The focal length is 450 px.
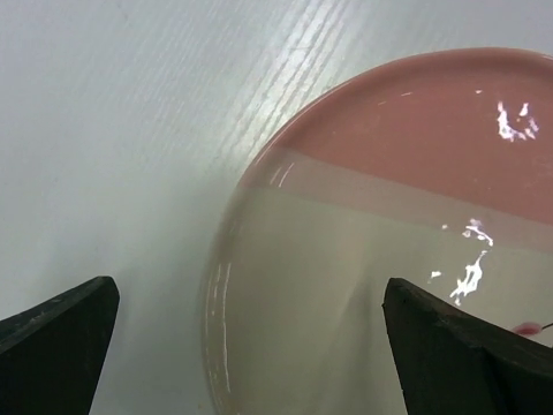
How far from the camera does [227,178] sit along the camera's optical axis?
17.7 cm

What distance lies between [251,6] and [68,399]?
0.485 ft

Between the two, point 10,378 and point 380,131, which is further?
point 380,131

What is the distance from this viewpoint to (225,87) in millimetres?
176

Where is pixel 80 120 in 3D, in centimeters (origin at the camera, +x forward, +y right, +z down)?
(17.2, -7.5, -3.3)

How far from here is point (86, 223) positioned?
0.17 meters

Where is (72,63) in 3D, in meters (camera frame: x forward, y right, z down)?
(0.171, -0.077, -0.054)

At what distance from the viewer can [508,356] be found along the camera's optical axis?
79 mm

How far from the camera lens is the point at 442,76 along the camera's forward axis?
0.548 ft

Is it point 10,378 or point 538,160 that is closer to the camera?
point 10,378

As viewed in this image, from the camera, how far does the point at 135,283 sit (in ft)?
0.57

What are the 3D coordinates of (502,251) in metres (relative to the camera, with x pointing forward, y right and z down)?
(0.174, 0.087, 0.017)

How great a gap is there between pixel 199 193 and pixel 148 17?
0.224ft

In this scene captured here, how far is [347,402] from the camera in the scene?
0.566 feet

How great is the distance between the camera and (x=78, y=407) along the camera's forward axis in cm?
11.6

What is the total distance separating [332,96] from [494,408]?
11.7 cm

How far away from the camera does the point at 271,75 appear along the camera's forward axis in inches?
6.97

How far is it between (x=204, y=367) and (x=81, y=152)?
96 millimetres

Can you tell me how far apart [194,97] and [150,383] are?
4.52 inches

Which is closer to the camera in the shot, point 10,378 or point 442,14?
point 10,378
